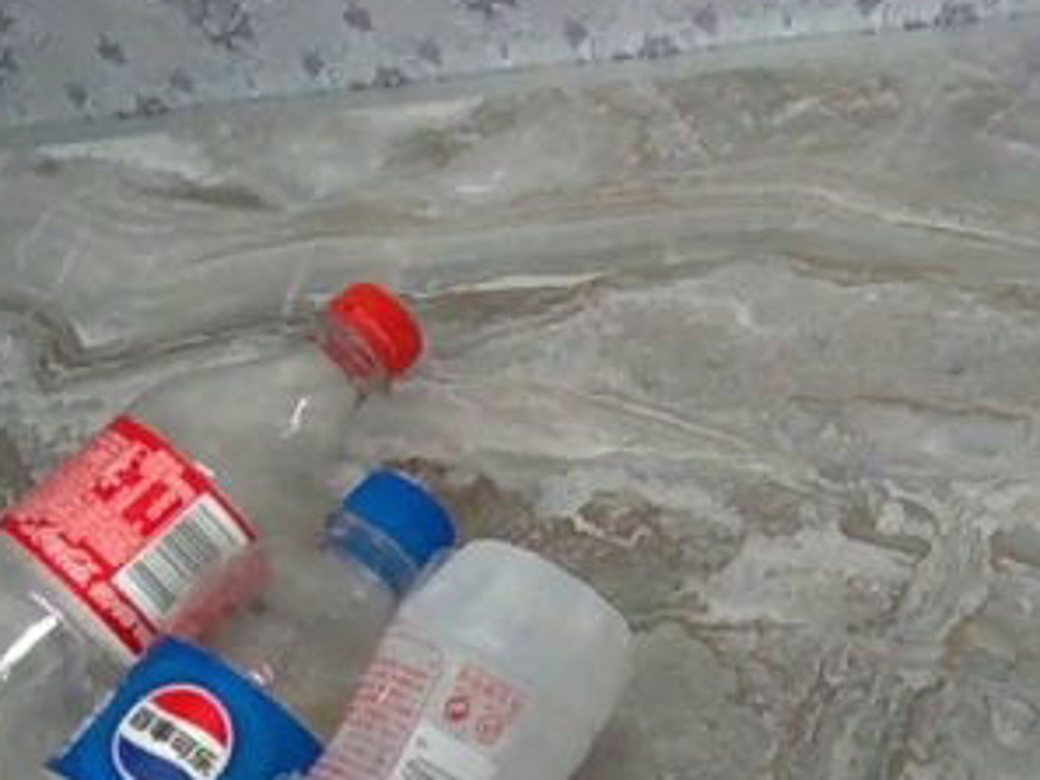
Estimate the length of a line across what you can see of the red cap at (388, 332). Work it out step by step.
True size: about 2.8 cm
Opposite edges: (345, 292), (416, 358)
Apparent size = sqrt((416 - 345)^2 + (358 - 292)^2) = 97 px
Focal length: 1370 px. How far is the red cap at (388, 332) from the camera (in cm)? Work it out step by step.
Distance = focal length * true size / apparent size = 1370 * 2.8 / 97 = 39.5 cm
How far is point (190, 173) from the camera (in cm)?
54.5
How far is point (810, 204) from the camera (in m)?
0.451
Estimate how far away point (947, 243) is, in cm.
42.7
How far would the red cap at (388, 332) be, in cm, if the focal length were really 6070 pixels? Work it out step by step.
Distance = focal length * true size / apparent size = 6070 * 2.8 / 97 = 175.2 cm
